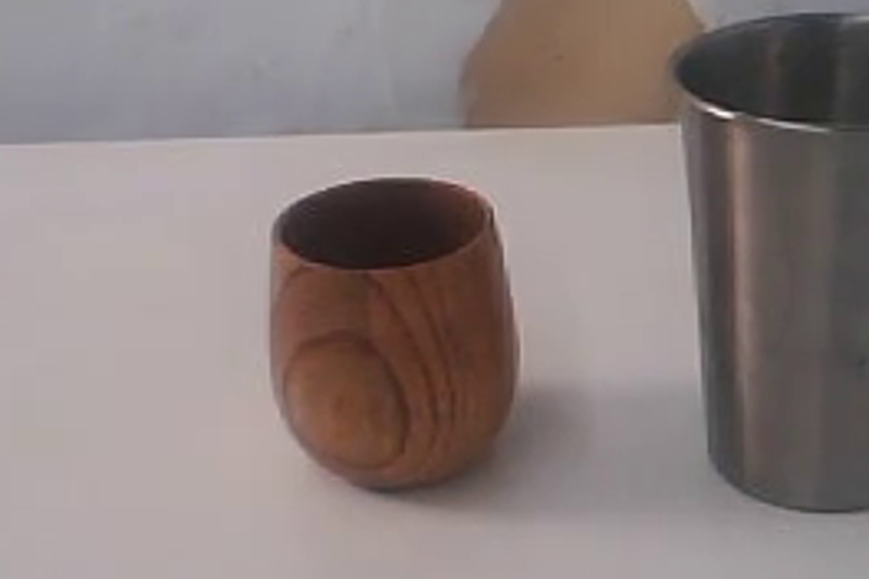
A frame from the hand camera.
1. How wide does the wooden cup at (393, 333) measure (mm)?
70 mm
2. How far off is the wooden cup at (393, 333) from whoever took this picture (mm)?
443 mm
